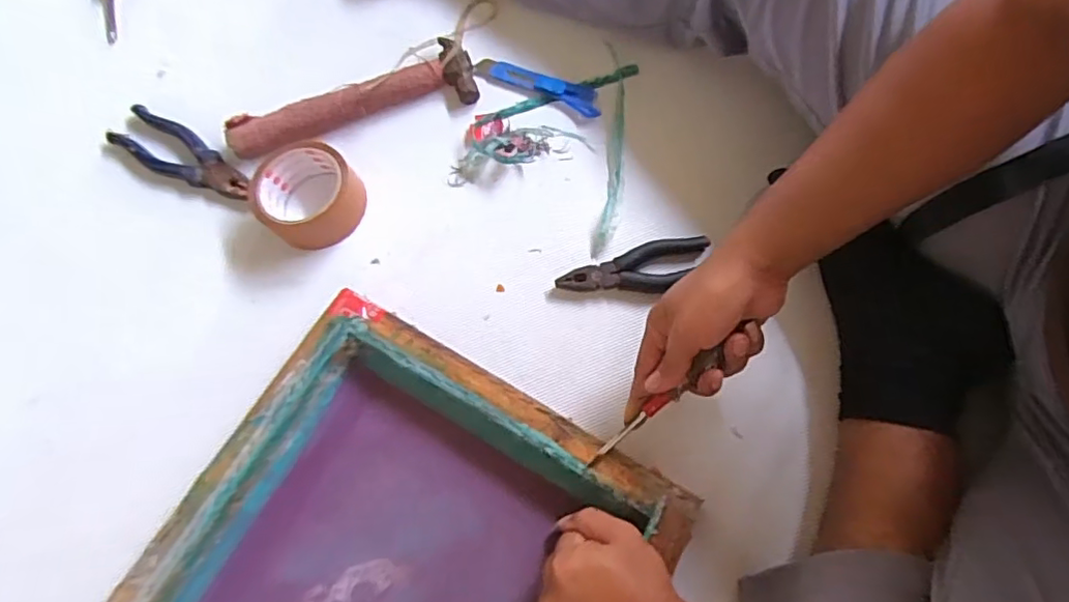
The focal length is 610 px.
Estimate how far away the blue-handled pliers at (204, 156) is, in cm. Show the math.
Opposite edges: (108, 131), (245, 199)
True span across the view ≈ 16.5 cm
Span in the image = √((245 - 108)² + (199 - 131)²) = 153 px
Depth = focal length × true span / span in the image = 610 × 16.5 / 153 = 65.8 cm
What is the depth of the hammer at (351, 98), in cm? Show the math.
Opposite edges: (225, 130), (472, 68)
True span across the view ≈ 27.9 cm
Span in the image = √((472 - 225)² + (130 - 68)²) = 255 px
Depth = focal length × true span / span in the image = 610 × 27.9 / 255 = 66.7 cm
